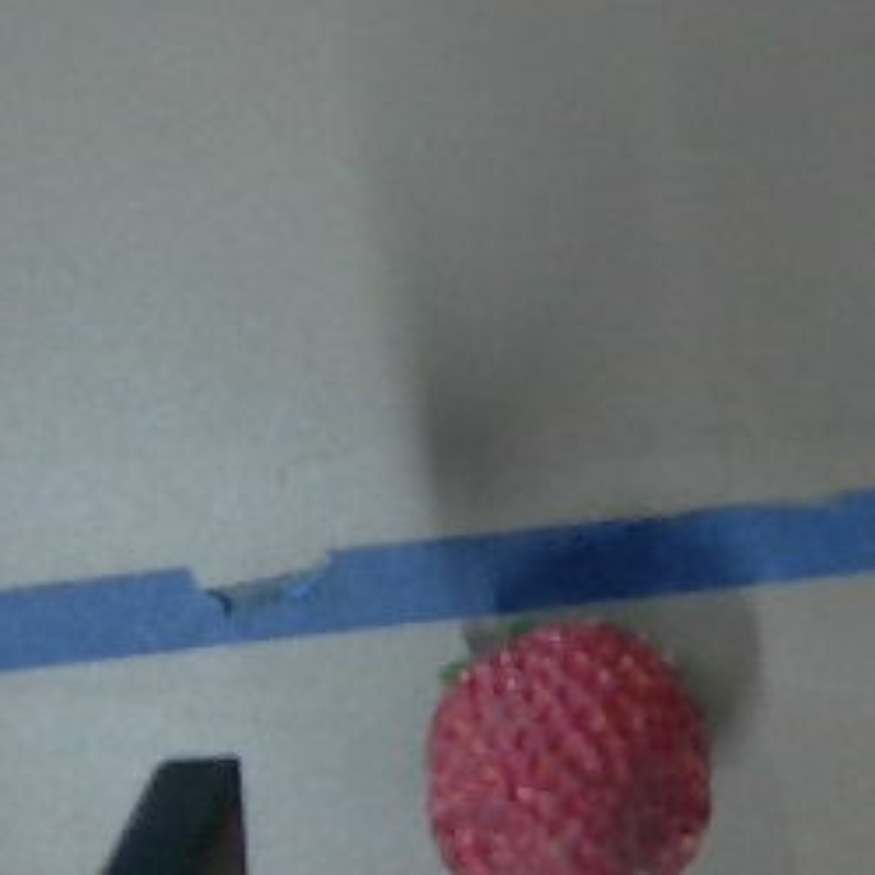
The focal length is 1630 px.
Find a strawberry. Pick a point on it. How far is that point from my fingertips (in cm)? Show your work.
Where the fingertips would meet: pixel (678, 804), depth: about 16.0 cm
Strawberry: pixel (568, 782), depth: about 16.4 cm
Ahead = object depth - fingertip depth = 16.4 - 16.0 = 0.4 cm
Right of the fingertips: about -1.1 cm
Down from the fingertips: about -0.1 cm
Straight-line distance = sqrt(ahead^2 + right^2 + down^2) = sqrt(0.4^2 + (-1.1)^2 + (-0.1)^2) = 1.2 cm
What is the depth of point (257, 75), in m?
0.18
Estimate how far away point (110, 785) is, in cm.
19.2
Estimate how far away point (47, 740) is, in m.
0.19
